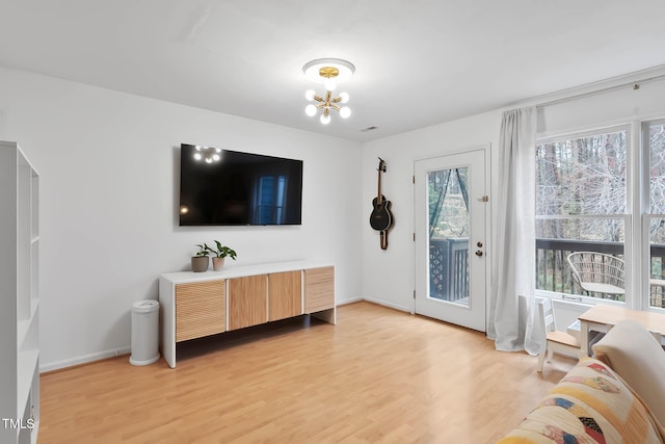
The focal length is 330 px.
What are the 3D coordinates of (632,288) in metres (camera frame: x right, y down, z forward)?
(2.54, 0.56, 2.81)

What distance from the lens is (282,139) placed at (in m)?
4.31

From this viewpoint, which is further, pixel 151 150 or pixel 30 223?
pixel 151 150

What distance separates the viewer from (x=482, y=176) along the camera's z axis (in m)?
3.79

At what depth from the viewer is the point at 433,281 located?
4312 millimetres

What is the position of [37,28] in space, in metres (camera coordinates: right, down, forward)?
(-1.88, -1.23, 2.12)

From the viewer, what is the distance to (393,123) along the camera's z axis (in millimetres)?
4188

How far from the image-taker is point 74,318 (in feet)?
9.64

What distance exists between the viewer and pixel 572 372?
1104 mm

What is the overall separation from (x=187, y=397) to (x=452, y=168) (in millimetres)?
3585

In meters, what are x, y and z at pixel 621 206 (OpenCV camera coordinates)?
(2.54, -0.14, 2.91)

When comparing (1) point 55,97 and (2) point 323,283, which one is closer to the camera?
(1) point 55,97

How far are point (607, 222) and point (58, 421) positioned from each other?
14.8ft

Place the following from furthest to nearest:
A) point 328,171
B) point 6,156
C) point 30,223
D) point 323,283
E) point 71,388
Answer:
1. point 328,171
2. point 323,283
3. point 71,388
4. point 30,223
5. point 6,156

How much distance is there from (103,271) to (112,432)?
5.07 ft

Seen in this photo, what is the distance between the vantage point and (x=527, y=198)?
3.31 m

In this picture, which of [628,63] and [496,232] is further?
[496,232]

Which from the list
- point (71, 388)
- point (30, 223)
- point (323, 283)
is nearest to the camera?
point (30, 223)

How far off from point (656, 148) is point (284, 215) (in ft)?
12.0

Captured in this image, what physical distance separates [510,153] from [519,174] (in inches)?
9.2

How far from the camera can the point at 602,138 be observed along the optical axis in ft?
9.95

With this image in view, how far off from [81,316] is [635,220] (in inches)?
192

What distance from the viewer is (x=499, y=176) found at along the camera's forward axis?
354cm
